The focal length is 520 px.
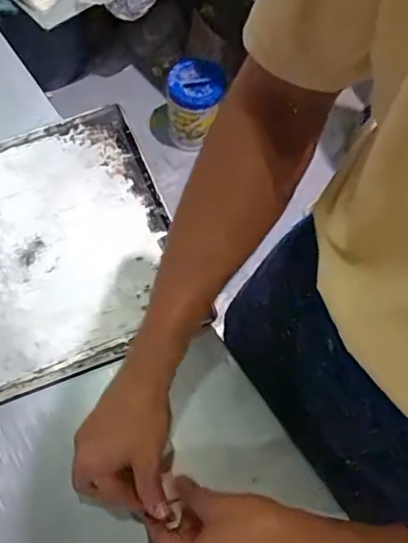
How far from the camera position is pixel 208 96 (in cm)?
166.1

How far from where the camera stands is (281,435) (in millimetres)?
592

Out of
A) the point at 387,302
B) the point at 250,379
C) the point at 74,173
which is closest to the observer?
the point at 387,302

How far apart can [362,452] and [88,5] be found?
4.719ft

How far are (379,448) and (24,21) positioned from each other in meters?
1.451

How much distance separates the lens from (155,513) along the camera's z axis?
1.602ft

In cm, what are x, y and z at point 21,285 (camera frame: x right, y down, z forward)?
(-22.5, 1.8, 61.9)

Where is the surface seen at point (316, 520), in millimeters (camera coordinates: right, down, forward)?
(85, 195, 427)

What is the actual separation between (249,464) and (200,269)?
0.249 m

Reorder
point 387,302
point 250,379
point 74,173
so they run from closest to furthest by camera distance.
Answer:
point 387,302
point 250,379
point 74,173

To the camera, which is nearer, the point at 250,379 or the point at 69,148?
the point at 250,379

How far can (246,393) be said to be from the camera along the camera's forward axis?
611 millimetres

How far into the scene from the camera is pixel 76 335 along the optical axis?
603mm

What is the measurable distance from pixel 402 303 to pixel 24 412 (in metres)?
0.411

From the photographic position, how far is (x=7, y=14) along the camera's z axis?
1420 millimetres

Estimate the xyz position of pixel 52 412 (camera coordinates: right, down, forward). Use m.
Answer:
(-0.172, 0.159, 0.573)

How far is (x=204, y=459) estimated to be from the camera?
0.571m

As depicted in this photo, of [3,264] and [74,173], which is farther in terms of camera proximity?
[74,173]

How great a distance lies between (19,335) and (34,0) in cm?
122.0

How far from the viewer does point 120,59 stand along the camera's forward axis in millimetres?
1896

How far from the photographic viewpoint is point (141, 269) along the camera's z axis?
649mm

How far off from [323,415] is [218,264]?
24.9cm
